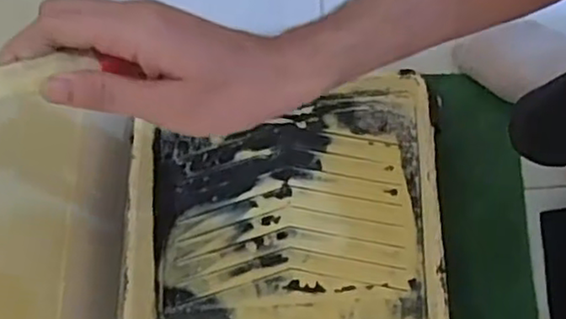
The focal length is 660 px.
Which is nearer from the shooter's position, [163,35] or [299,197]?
[163,35]

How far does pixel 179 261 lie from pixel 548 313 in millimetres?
351

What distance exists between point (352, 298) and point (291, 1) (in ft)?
1.212

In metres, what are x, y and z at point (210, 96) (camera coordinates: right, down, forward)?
(-0.037, -0.033, 0.365)

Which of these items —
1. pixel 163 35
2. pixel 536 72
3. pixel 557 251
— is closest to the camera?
pixel 163 35

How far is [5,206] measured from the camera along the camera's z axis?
534 millimetres

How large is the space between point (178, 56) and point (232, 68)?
28mm

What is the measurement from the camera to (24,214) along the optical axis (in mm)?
556

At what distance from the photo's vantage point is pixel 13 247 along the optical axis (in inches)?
21.00

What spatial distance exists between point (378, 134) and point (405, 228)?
0.311ft

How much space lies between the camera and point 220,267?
0.643 metres

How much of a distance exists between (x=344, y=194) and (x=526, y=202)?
18.5 centimetres

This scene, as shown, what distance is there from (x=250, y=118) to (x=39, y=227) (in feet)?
0.899

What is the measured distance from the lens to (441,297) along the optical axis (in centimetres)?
54.9

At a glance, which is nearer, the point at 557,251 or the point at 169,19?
the point at 169,19

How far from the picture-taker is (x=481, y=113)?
0.662m

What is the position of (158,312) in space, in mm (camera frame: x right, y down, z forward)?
(-114, 144, 644)

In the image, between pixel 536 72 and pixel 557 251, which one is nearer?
pixel 557 251

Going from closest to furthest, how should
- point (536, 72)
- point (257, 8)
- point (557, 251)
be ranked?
1. point (557, 251)
2. point (536, 72)
3. point (257, 8)

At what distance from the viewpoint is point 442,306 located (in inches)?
21.52

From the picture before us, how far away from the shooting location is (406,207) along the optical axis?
61.7 cm

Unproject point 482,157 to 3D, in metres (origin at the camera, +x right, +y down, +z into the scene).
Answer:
(0.203, -0.002, 0.655)

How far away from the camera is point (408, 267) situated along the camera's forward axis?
1.977ft
